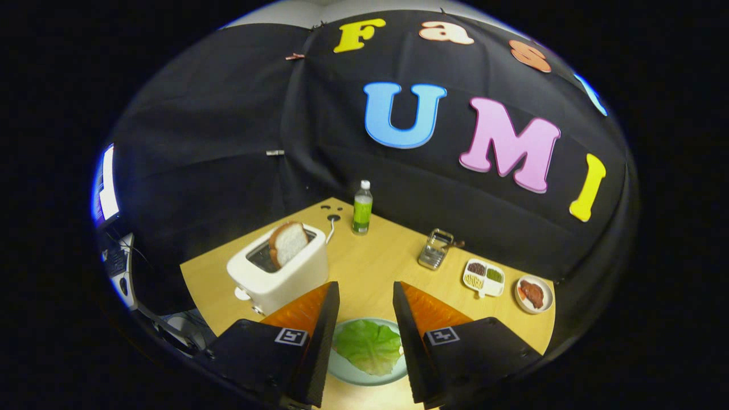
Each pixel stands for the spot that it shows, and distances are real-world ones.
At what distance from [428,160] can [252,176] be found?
859 millimetres

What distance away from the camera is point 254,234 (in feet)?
1.870

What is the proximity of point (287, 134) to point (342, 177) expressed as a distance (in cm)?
44.2

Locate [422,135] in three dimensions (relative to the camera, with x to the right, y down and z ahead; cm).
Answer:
(18.8, -31.5, 60.0)

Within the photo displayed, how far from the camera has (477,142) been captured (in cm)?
50.6

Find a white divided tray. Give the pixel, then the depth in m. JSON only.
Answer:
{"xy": [483, 278], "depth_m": 0.444}

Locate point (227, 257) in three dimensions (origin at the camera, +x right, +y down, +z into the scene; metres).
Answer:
(-0.444, 0.160, 0.443)

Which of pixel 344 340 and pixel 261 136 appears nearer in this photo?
pixel 344 340

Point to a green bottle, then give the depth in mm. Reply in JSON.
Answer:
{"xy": [363, 208], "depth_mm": 621}

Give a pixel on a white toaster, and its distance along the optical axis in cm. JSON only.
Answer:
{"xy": [279, 275], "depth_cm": 25.2}

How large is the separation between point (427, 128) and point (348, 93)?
0.408 m

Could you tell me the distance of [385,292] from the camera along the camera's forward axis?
41.4 centimetres

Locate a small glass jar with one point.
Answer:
(435, 249)

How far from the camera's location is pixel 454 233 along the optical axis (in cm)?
67.2

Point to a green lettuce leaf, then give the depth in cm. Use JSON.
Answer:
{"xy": [367, 344], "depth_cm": 25.1}

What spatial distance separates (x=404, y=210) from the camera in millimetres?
755

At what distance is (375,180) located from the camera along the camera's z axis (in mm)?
776

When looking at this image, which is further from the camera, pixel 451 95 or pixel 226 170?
pixel 226 170

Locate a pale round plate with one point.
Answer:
(344, 371)

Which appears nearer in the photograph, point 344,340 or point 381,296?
point 344,340

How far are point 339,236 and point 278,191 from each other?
1.985 ft

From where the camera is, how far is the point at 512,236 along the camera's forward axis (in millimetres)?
541

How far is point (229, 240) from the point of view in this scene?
80.9 cm
